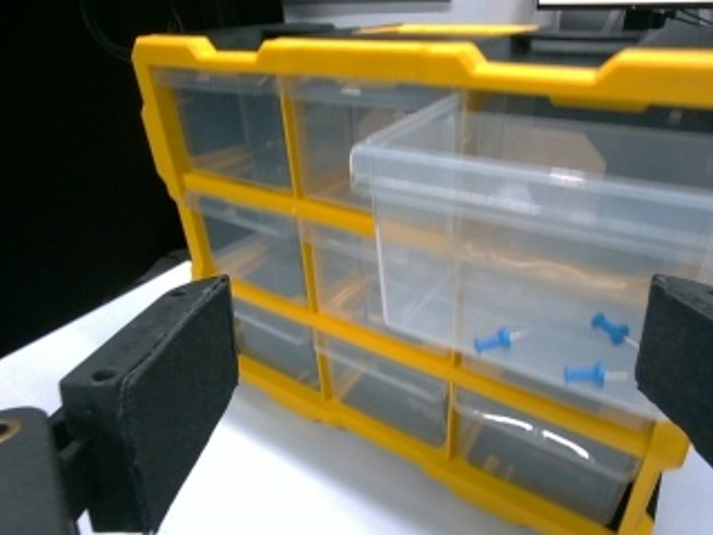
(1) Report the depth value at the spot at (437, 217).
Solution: 16.2 centimeters
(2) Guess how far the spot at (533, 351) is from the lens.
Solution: 17.0 centimeters
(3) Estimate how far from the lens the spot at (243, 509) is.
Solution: 37.3 centimeters
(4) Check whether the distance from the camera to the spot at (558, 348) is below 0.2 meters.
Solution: Yes
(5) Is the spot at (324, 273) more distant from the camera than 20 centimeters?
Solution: Yes
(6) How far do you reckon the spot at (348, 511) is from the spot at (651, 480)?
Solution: 21.1 centimeters
